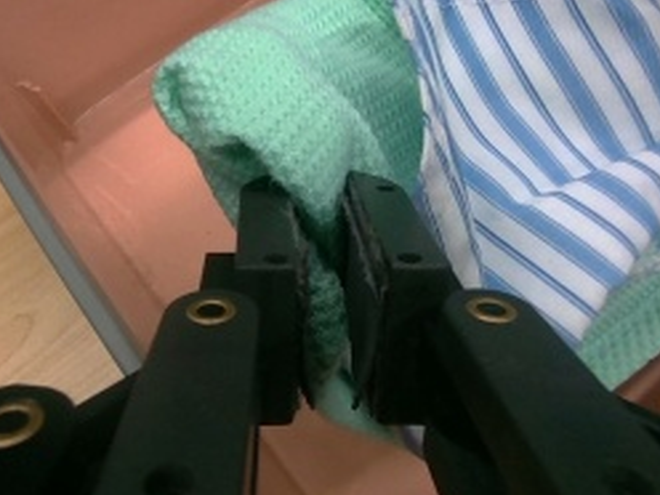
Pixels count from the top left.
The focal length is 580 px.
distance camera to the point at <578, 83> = 5.2 inches
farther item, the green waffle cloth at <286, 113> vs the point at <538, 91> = the point at <538, 91>
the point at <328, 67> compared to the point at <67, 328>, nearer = the point at <328, 67>
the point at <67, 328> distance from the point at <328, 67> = 6.3 inches
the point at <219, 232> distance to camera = 9.0 inches
